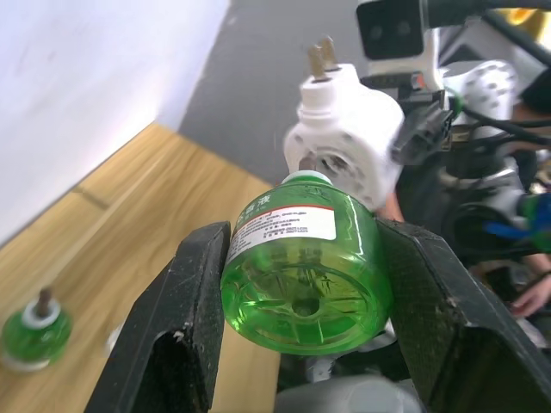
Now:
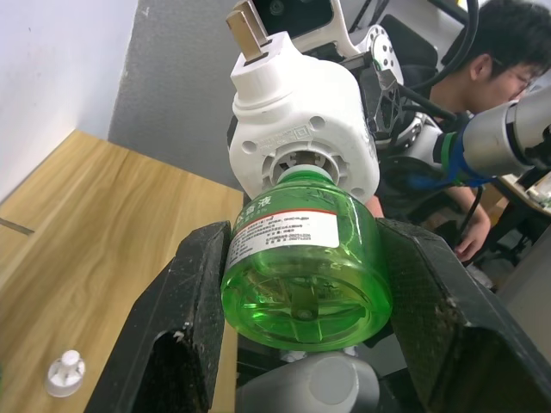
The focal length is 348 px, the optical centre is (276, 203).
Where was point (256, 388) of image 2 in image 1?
[289, 399]
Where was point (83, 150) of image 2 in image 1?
[158, 140]
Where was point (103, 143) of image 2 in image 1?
[176, 136]
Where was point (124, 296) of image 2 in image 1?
hidden
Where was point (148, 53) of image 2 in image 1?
[227, 59]
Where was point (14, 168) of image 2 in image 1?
[101, 147]
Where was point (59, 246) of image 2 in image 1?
[129, 224]
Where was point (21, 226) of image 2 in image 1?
[98, 201]
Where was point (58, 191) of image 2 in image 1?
[133, 174]
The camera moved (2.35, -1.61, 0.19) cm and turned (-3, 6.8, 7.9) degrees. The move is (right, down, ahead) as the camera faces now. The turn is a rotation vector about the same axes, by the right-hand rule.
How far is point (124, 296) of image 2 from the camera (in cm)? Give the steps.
Match in image 1: hidden, so can't triangulate
Depth by eye ≈ 35.9 cm
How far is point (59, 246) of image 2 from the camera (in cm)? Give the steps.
Match in image 1: (129, 224)
Lens distortion: small
Corrected for the turn = (129, 224) rotated by (3, -6.8, -7.9) degrees = (82, 231)
Parallax in x = 82 − 59 = 23 px
Pixels from centre = 82 − 276 = -194 px
Depth = (focal length × move right − pixels from centre × move ahead) / parallax = (348 × 2.35 − (-194) × 0.19) / 23 = (817.8 − (-36.86)) / 23 = 854.66 / 23 = 37.2 cm
